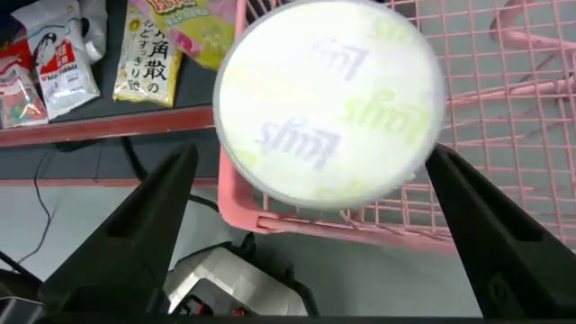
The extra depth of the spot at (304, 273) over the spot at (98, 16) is 35 centimeters.
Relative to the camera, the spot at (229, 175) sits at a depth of 20 centimeters.
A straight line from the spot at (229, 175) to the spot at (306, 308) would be 57 centimeters long.
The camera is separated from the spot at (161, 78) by 50 centimeters.
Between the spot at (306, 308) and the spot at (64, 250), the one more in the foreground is the spot at (306, 308).
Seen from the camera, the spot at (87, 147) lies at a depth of 112 centimeters.
